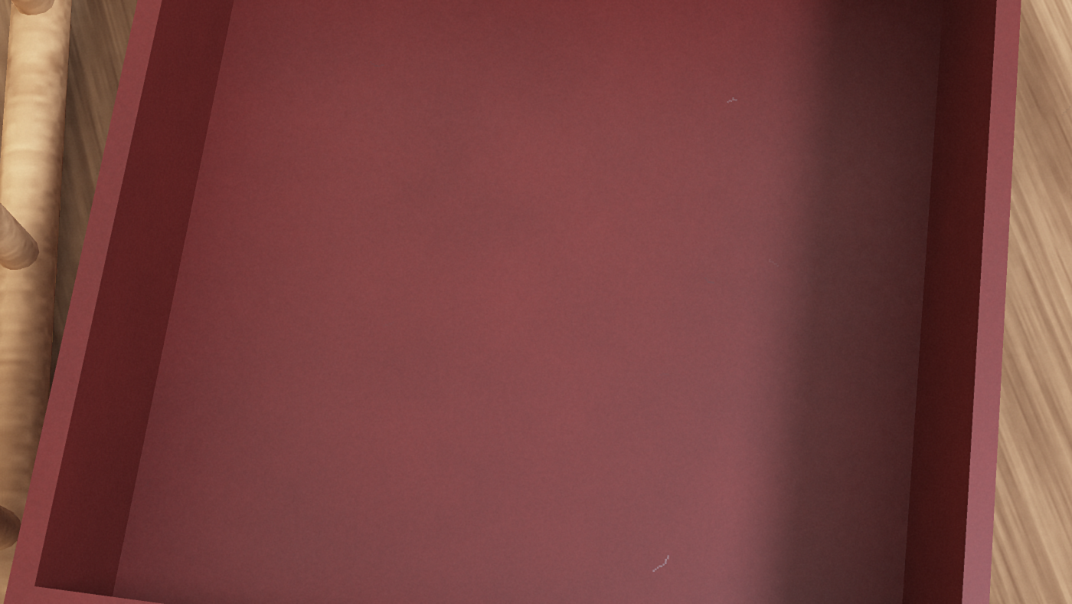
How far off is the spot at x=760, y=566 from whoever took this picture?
0.287 m
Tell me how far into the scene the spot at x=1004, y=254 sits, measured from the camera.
0.258 m
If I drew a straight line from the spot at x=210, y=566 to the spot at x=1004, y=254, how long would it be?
0.145 m
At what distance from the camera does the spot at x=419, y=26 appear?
0.317 m
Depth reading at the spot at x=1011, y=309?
0.304 m
